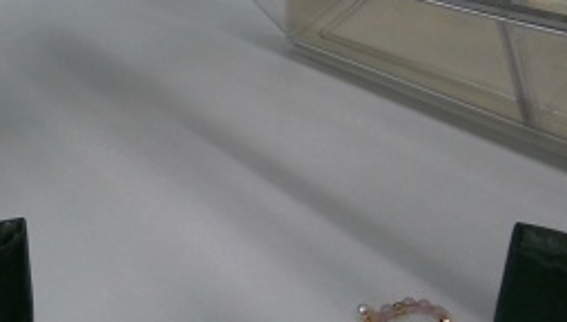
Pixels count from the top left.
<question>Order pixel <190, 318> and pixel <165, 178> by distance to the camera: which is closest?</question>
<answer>pixel <190, 318></answer>
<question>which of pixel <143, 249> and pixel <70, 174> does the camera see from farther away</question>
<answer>pixel <70, 174></answer>
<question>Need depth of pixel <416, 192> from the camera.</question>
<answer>19.5 cm</answer>
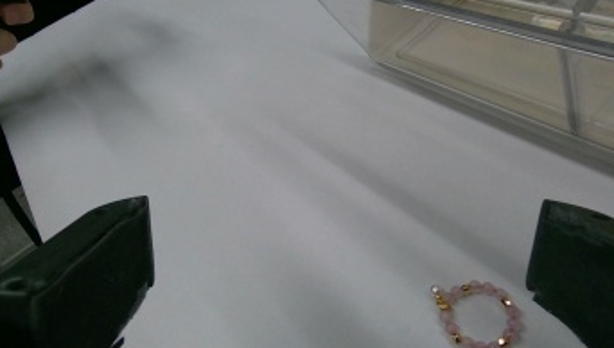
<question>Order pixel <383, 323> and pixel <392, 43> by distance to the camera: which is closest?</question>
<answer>pixel <383, 323></answer>
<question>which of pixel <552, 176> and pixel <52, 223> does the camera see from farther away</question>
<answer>pixel <52, 223></answer>
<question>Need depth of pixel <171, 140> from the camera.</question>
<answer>26.7 cm</answer>
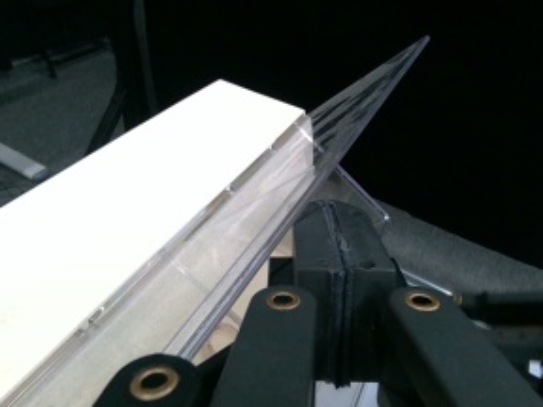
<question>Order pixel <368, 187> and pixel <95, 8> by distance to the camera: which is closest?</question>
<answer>pixel <368, 187></answer>
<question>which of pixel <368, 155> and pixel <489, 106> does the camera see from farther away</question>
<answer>pixel <368, 155></answer>
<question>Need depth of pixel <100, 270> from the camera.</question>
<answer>15.2 cm</answer>
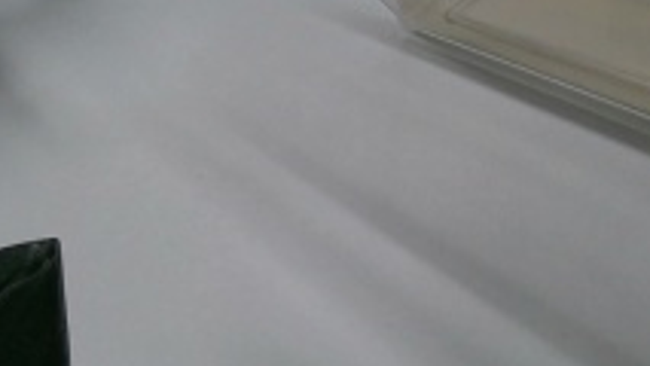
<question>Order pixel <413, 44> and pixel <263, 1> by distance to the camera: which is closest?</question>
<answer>pixel <413, 44></answer>
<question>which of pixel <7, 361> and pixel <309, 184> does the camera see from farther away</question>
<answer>pixel <309, 184></answer>
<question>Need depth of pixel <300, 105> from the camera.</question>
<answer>24.9 cm</answer>
